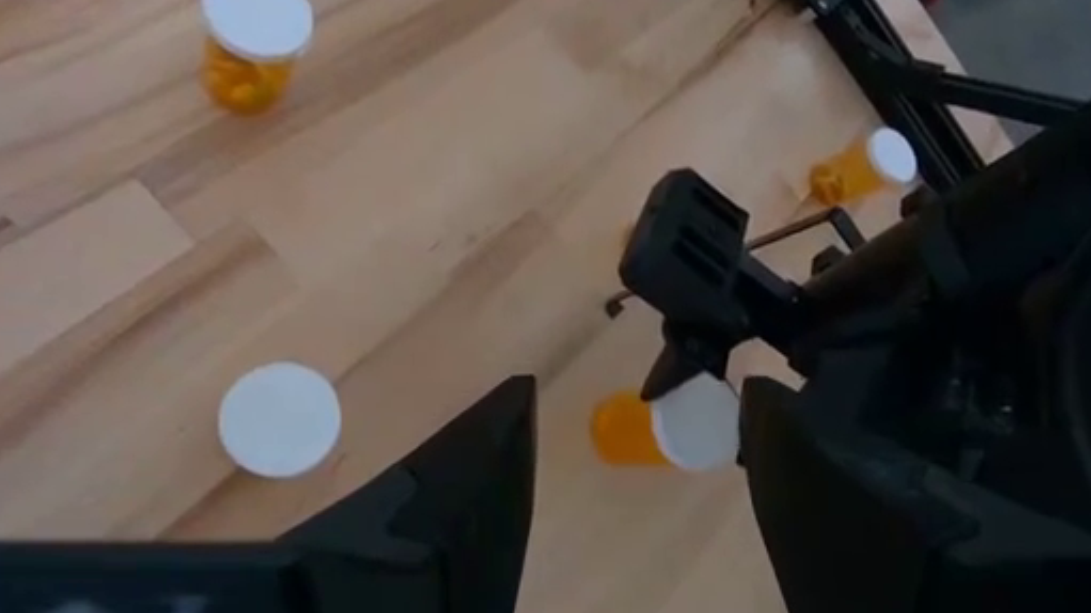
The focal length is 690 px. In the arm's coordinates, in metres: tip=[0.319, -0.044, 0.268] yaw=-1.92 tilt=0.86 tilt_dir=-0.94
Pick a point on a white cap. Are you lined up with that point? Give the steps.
White cap: at (255, 5)
Where the gripper would land if lowered straight down: (294, 488)
Error right in the image ≈ -0.058 m
Error up in the image ≈ 0.203 m
Image right, in the arm's axes = (cos(yaw), sin(yaw)) = (cos(-1.92), sin(-1.92)) = (-0.342, -0.940)
Image up, in the arm's axes = (-sin(yaw), cos(yaw)) = (0.940, -0.342)
Move = error right × image right + error up × image up = -0.058 × (-0.342, -0.940) + 0.203 × (0.940, -0.342) = (0.211, -0.015) m
Target = tip + move = (0.319, -0.044) + (0.211, -0.015) = (0.530, -0.059) m
Length of the move = √(0.211² + (-0.015)²) = 0.212 m
Lined up (within 0.02 m)? 0.212 ≥ 0.02, so no
